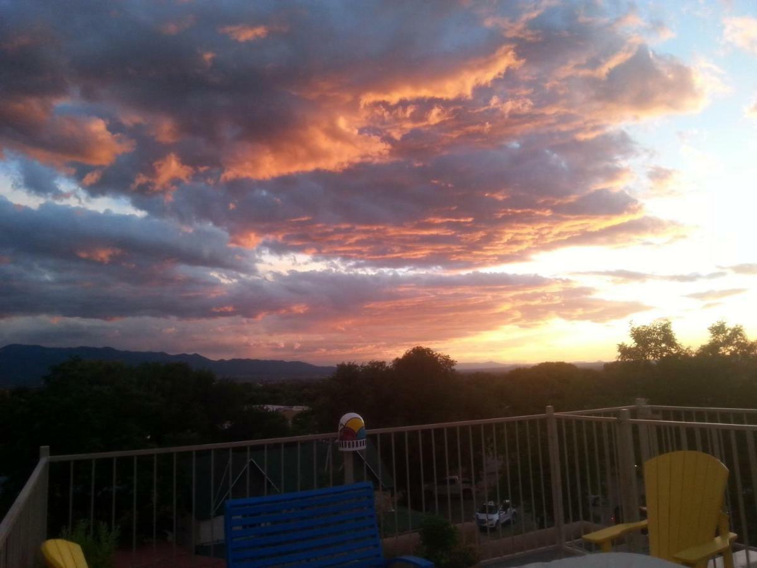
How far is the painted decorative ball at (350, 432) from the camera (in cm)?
415.2
